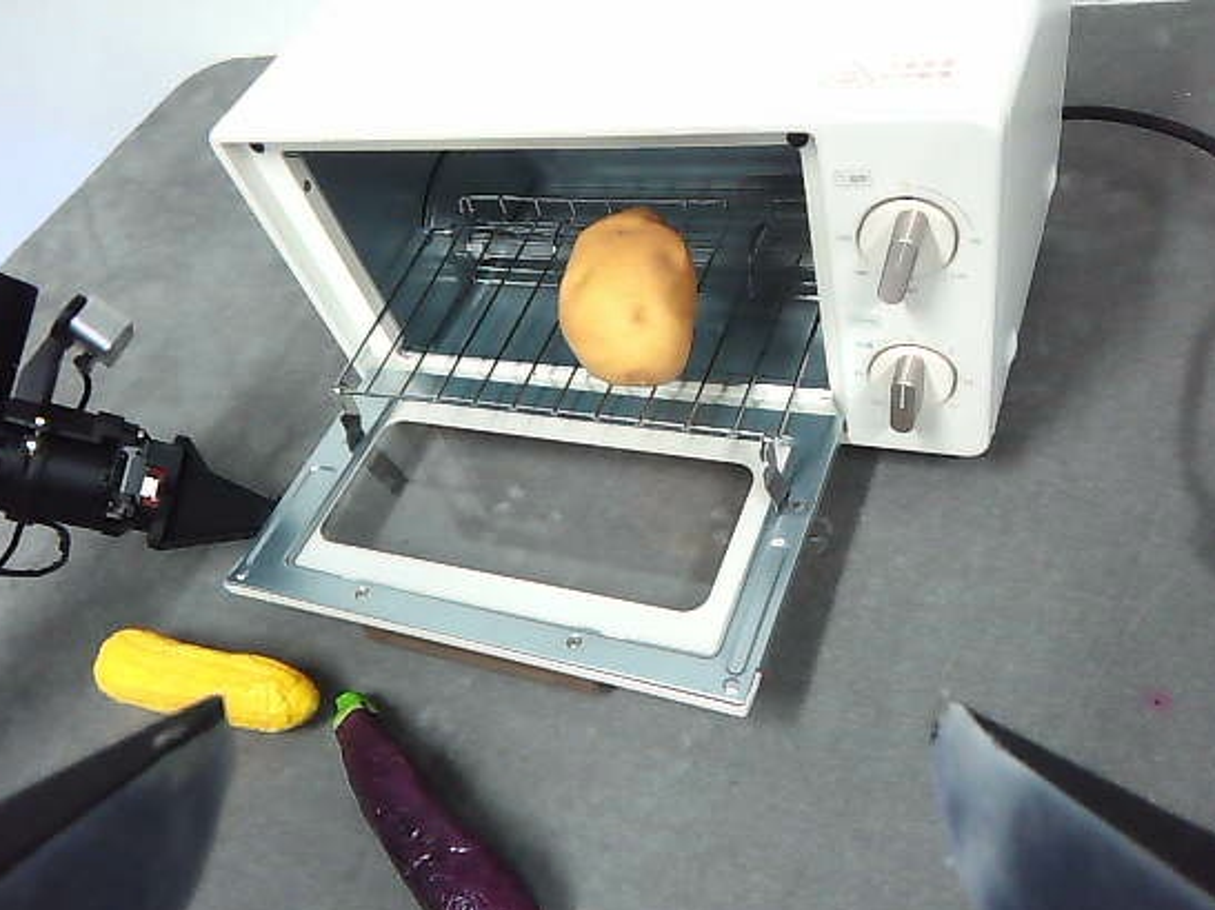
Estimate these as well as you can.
To bring the tan potato toward the yellow corn cob, should the gripper drag it rightward in the image?
A) no
B) yes
A) no
Turn the photo upside down with a half-turn. Is the tan potato then to the right or left of the yellow corn cob?
A) right
B) left
B) left
If pixels are streamed from the bottom row upward, does the tan potato arrive before the purple eggplant?
A) yes
B) no
B) no
